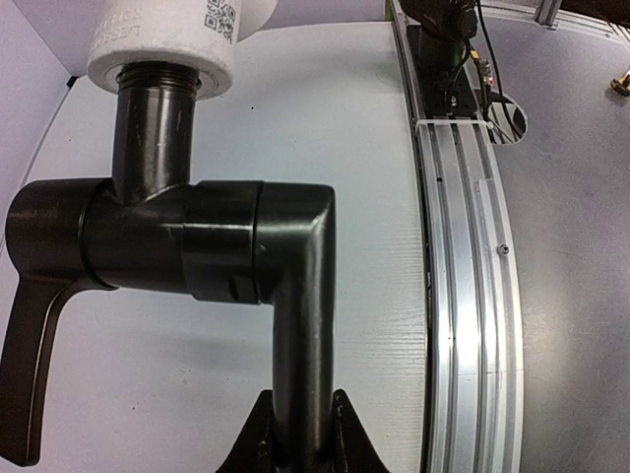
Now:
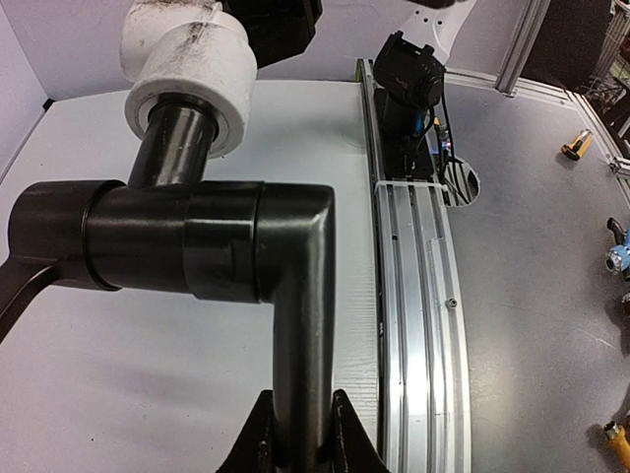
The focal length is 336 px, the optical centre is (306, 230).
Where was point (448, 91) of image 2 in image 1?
[487, 25]
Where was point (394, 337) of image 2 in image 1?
[442, 287]
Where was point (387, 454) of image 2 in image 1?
[435, 415]
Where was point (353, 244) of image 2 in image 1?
[396, 189]
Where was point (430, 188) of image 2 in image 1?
[474, 126]
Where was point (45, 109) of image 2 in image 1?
[69, 87]
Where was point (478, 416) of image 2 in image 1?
[532, 375]
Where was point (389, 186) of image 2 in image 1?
[430, 125]
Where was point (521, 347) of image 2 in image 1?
[577, 299]
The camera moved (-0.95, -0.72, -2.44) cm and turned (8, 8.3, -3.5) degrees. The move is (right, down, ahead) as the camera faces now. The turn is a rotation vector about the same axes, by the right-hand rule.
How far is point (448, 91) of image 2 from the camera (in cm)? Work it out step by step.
Same point in image 1: (487, 25)
Lens distortion: too large to triangulate
Estimated depth ≈ 56.5 cm
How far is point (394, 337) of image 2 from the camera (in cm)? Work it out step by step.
Same point in image 1: (442, 287)
Lens distortion: too large to triangulate
Estimated depth ≈ 33.8 cm
